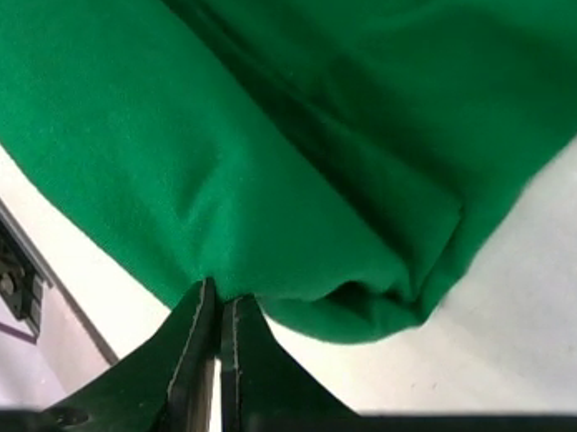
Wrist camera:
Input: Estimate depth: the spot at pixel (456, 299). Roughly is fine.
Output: 247 millimeters
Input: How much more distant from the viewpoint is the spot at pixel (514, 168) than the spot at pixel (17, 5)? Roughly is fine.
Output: 28 millimeters
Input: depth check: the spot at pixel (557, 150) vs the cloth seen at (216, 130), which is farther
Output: the spot at pixel (557, 150)
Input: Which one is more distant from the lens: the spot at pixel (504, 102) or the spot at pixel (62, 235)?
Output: the spot at pixel (62, 235)
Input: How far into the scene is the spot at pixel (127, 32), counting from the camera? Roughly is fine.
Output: 176 millimeters
